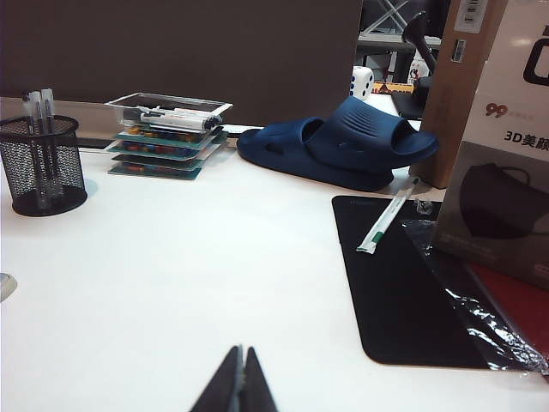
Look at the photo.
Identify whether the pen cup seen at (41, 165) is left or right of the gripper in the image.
Left
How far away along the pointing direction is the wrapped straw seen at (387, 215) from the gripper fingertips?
34.7 cm
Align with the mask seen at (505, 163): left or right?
Right
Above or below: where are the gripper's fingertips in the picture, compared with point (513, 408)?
Above
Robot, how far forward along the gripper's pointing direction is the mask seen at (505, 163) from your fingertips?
26.4 cm
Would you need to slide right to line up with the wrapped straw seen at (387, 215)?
Yes
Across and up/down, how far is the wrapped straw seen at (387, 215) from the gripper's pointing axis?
Right: 13.6 cm; down: 18.4 cm
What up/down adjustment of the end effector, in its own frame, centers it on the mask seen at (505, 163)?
Down: 7.2 cm
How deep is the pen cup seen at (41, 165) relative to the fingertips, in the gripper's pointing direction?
33.2 cm
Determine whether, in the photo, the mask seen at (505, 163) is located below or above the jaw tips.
Above
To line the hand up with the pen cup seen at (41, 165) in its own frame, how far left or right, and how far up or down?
Left: 26.6 cm; down: 11.1 cm
